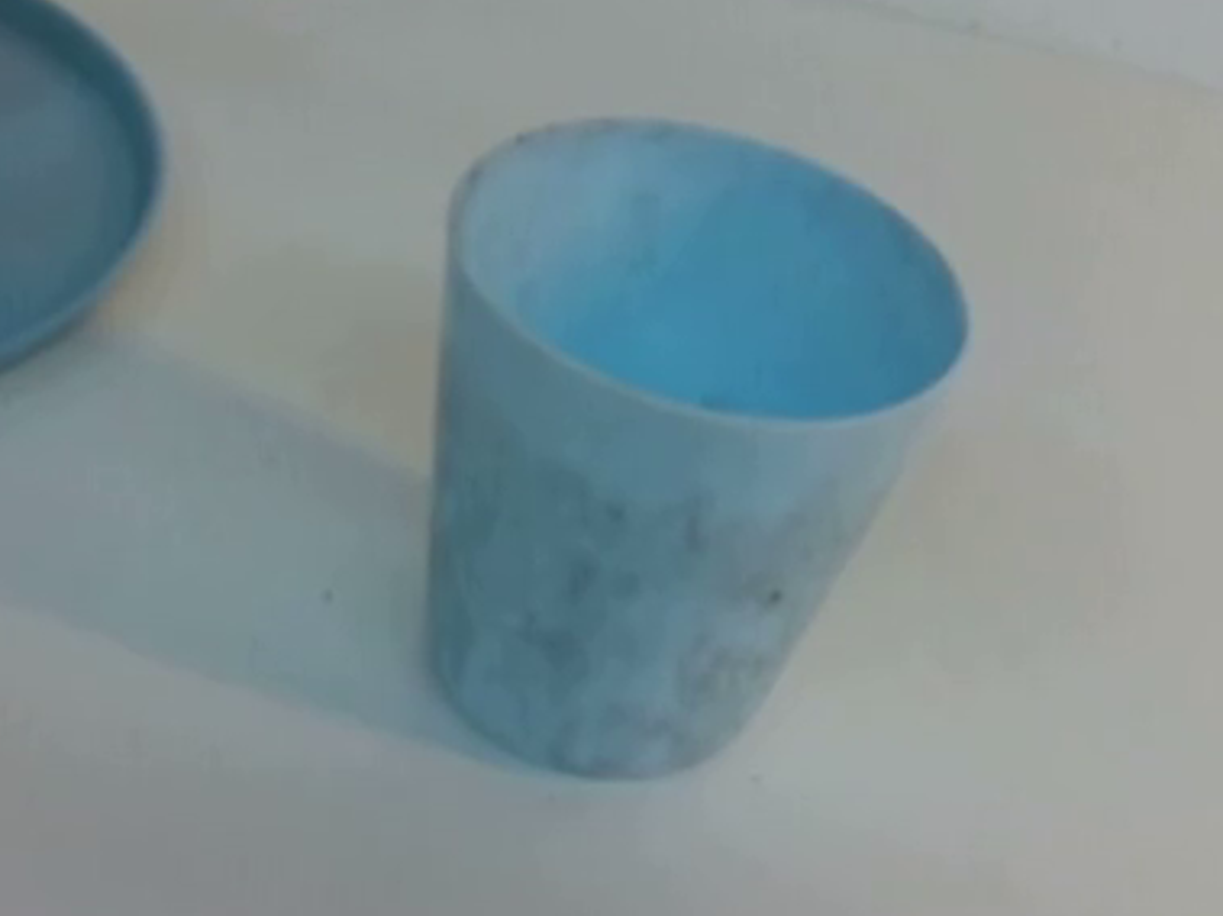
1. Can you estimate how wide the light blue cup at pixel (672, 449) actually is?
~6.9 cm
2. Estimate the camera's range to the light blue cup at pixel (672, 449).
~26.6 cm
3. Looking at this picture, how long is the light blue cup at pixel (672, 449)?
~10.5 cm
